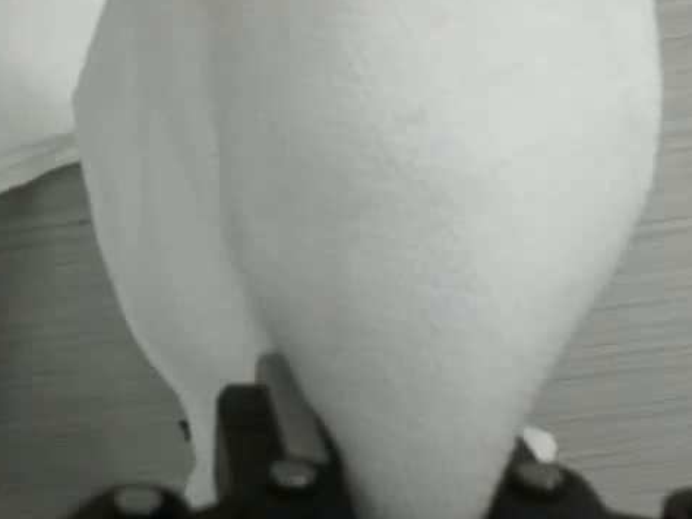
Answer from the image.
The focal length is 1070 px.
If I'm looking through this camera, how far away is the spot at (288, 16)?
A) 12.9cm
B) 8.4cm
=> A
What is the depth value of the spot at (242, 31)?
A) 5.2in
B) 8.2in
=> A
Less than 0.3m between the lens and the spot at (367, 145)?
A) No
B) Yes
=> B
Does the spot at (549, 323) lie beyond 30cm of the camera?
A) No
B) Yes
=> A
